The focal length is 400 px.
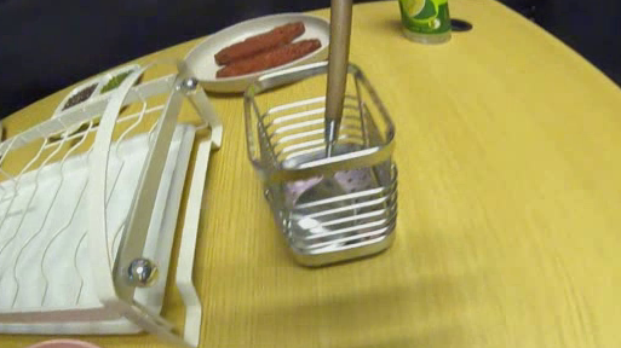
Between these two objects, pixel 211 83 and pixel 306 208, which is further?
pixel 211 83

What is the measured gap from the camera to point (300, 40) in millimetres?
451

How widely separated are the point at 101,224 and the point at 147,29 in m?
0.615

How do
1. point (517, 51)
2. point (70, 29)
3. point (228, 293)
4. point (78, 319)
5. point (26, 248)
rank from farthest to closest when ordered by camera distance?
point (70, 29) → point (517, 51) → point (26, 248) → point (228, 293) → point (78, 319)

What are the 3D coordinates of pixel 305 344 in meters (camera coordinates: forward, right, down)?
(0.208, 0.000, 0.112)

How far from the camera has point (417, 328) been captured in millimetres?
202

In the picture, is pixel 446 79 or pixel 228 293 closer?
pixel 228 293

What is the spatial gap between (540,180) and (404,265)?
133 millimetres

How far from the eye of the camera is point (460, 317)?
20.1cm

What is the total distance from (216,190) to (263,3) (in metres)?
0.491

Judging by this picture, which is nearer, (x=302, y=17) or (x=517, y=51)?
(x=517, y=51)

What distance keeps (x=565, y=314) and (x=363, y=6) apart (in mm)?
536

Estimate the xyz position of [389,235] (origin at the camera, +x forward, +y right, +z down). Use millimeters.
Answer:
(238, 49, 41)

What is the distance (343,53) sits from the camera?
0.235 meters

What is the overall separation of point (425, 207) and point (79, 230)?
0.297 metres

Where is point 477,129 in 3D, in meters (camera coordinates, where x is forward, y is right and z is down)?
(0.312, 0.140, -0.048)

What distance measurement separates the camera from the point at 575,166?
26.5 centimetres

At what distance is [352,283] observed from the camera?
23.3cm

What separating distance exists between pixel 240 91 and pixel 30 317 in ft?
1.092

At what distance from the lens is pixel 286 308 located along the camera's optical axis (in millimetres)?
229

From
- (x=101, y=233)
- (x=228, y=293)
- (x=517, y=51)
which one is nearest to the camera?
(x=101, y=233)

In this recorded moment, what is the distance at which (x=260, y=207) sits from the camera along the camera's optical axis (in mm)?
297

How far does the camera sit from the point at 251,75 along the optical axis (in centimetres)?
40.0
